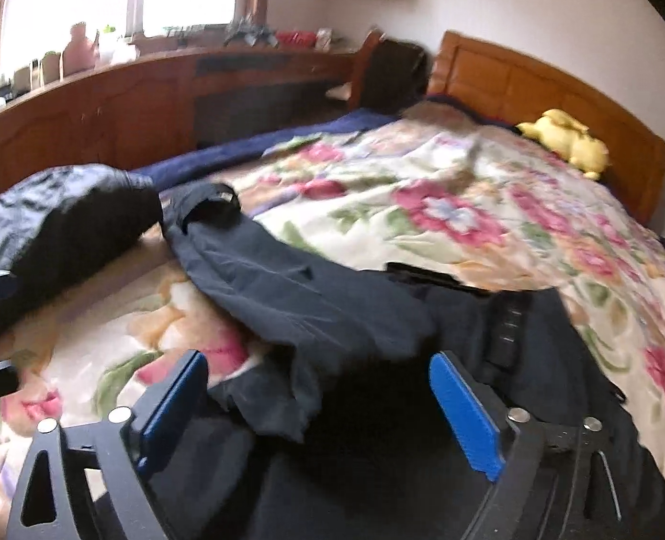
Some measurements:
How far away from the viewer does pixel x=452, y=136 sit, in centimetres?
~90.3cm
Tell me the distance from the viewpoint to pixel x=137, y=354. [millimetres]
~204mm
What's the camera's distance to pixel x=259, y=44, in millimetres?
~1049mm
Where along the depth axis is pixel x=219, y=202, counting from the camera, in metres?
~0.324m
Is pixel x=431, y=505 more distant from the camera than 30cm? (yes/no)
no
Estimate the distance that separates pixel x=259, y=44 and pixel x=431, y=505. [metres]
~1.550m
